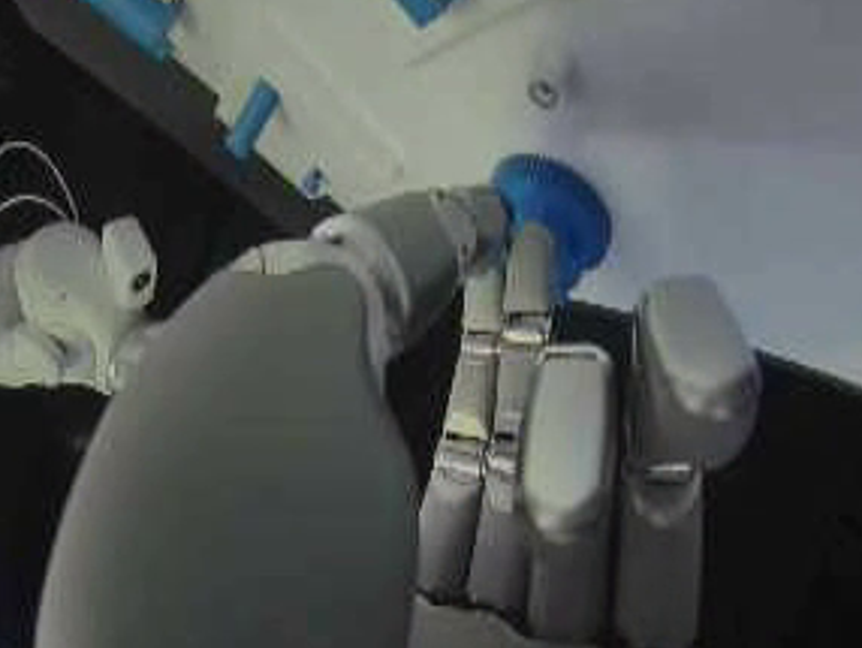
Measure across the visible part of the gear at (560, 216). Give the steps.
Physical size ≈ 5.5 cm
Opposite edges: (527, 154), (590, 270)
Size in pixels = √((590 - 527)² + (270 - 154)²) = 132 px
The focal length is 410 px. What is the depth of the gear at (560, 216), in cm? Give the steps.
Depth = focal length · physical size / size in pixels = 410 · 5.5 / 132 = 17.1 cm
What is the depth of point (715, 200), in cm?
10.6
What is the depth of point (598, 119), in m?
0.114
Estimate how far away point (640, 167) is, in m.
0.119
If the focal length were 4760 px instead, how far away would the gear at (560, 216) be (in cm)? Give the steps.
Depth = focal length · physical size / size in pixels = 4760 · 5.5 / 132 = 198.3 cm
